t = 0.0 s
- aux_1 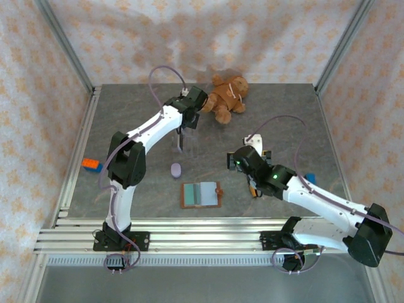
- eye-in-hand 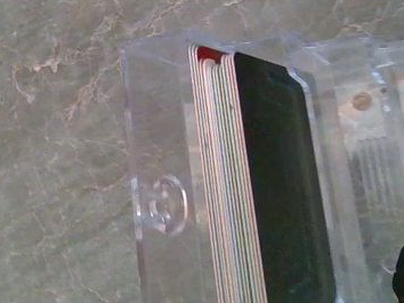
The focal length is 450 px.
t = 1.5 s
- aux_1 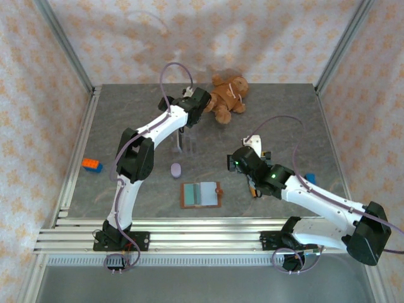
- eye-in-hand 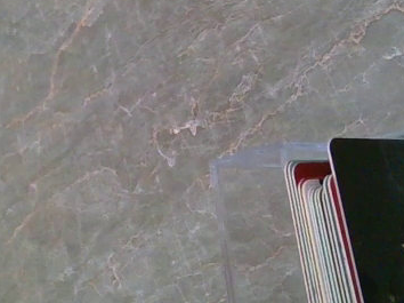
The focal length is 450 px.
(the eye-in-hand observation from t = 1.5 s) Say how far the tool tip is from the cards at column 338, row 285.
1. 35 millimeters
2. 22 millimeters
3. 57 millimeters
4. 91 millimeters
1.
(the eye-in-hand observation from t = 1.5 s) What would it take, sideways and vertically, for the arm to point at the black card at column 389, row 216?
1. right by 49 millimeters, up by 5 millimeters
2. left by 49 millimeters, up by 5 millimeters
1.
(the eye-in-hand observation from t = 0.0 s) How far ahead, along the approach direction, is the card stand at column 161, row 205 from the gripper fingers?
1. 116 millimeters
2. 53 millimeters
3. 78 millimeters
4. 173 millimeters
1.
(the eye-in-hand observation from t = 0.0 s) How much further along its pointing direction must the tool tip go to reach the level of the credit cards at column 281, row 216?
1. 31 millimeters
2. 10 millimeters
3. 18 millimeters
1.
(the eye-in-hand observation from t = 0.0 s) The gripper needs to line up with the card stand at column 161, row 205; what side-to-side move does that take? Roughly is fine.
Left by 6 millimeters
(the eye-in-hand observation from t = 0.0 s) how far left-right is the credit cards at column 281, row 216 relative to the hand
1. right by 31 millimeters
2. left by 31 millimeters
1.
